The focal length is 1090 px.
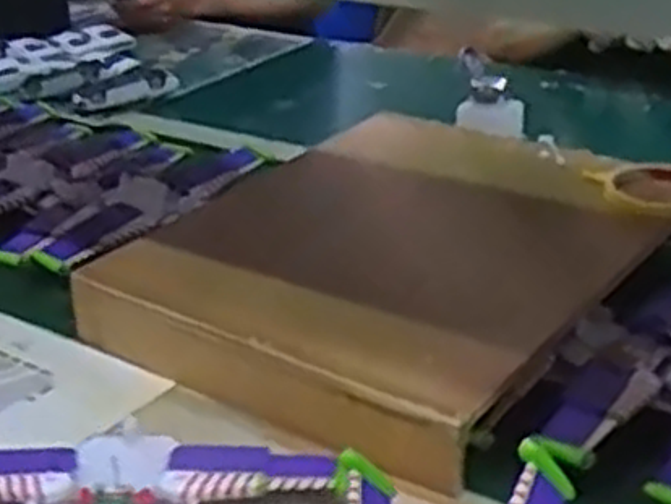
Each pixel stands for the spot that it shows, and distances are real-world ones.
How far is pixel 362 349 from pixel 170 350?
151 mm

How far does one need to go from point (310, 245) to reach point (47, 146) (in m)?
0.409

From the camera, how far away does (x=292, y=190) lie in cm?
95.8

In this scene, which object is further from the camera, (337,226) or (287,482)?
(337,226)

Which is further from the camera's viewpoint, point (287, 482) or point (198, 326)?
point (198, 326)

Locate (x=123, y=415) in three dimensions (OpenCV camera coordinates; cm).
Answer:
(-15.4, 11.9, 78.6)

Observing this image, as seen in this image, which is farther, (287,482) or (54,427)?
(54,427)

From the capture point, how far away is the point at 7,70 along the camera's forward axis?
148.8 centimetres

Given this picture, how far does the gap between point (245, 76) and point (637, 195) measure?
0.800 m

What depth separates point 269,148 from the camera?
1.174 meters

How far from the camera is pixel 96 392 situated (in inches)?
31.66

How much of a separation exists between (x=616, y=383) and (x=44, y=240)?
1.695ft

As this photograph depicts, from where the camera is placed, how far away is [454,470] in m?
0.684

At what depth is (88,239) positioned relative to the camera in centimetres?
99.2

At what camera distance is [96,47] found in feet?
5.324

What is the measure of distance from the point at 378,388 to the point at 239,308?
128 millimetres

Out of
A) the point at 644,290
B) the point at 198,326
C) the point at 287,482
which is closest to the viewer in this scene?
the point at 287,482

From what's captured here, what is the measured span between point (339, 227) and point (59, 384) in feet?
0.907

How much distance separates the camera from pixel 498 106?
1.132 meters

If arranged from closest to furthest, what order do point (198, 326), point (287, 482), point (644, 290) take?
1. point (287, 482)
2. point (198, 326)
3. point (644, 290)

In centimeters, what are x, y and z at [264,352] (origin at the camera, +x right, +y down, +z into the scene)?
(-4.8, 6.8, 73.7)

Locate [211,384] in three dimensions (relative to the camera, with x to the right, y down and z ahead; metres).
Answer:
(-0.090, 0.096, 0.785)

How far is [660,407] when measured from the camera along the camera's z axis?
752 millimetres
